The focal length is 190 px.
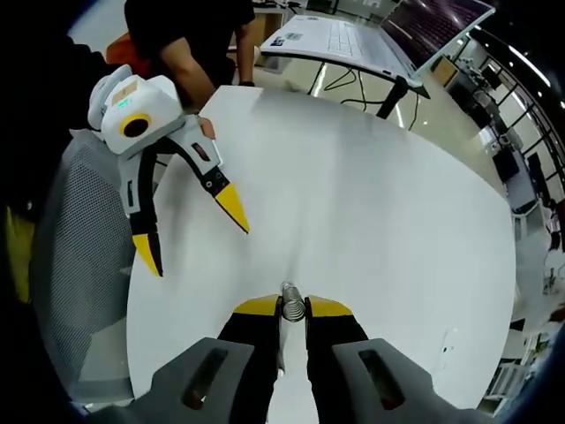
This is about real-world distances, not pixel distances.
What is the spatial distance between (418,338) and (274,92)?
1.836ft

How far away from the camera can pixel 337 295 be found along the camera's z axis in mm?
228

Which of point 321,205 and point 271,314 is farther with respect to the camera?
point 321,205

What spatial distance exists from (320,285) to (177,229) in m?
0.213

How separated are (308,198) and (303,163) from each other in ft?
0.196

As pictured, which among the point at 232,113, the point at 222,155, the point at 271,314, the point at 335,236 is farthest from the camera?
the point at 232,113

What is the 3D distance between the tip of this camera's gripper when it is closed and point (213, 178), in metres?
0.126

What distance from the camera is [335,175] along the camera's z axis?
28.7 cm

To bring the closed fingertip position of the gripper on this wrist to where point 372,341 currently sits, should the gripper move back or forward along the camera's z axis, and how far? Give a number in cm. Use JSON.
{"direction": "back", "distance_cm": 7.0}

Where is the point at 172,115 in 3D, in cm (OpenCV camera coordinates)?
(-9.8, -8.4, 11.8)

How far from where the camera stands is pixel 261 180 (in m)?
0.270

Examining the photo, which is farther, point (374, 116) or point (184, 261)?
point (374, 116)

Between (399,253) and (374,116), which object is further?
(374,116)

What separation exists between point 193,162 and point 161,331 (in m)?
0.236

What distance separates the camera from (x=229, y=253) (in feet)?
0.760

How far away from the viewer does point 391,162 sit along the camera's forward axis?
0.312 meters

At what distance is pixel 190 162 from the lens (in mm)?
160

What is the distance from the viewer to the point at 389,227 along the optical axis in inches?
10.57

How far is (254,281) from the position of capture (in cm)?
22.4

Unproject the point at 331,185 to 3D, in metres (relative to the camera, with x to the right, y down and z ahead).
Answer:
(0.064, -0.045, 0.279)

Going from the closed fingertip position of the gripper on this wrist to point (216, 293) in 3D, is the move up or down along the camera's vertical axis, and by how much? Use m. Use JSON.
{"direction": "down", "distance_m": 0.039}

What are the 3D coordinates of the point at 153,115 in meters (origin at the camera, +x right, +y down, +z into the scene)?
(-0.105, -0.077, 0.100)

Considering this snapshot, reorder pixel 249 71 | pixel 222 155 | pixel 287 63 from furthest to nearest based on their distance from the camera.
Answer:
pixel 287 63 → pixel 249 71 → pixel 222 155

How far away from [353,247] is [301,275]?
3.29 inches

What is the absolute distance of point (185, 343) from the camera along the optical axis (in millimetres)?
182

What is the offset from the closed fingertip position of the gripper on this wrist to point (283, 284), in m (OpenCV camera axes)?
(-0.011, 0.024, 0.094)

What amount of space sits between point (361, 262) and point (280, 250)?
11.6 centimetres
